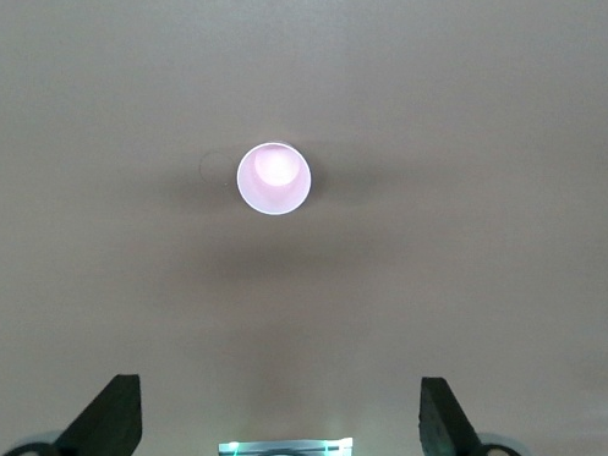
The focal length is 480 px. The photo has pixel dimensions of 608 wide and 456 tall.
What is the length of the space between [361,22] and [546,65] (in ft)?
0.728

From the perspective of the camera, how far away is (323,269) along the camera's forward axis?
616mm

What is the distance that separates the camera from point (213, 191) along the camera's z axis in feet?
1.898

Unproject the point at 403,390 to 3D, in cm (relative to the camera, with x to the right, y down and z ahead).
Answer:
(14.2, 23.2, 68.2)

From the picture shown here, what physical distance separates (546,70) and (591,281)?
29.2cm

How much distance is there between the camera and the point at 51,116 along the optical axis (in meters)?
0.544

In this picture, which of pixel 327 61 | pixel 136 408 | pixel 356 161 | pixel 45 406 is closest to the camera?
pixel 136 408

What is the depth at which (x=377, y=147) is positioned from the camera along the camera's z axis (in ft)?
1.850

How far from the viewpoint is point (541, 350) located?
26.16 inches

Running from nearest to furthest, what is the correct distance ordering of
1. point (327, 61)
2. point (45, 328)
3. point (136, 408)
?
point (136, 408) < point (327, 61) < point (45, 328)

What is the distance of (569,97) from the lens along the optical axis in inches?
21.55

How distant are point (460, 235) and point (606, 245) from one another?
0.197m

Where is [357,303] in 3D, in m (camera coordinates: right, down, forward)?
(0.072, 0.100, 0.634)

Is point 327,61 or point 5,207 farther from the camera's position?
point 5,207

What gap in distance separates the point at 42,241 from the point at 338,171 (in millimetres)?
378

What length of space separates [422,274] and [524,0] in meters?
0.345

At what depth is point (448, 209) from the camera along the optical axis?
0.592 metres

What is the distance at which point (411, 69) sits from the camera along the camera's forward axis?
1.749 feet

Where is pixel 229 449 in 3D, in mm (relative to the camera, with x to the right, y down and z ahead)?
(-110, 325, 711)

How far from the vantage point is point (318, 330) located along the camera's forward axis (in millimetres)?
646

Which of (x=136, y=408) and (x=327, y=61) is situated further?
(x=327, y=61)

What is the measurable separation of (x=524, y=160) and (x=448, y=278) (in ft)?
0.579

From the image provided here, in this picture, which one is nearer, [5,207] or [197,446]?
[5,207]
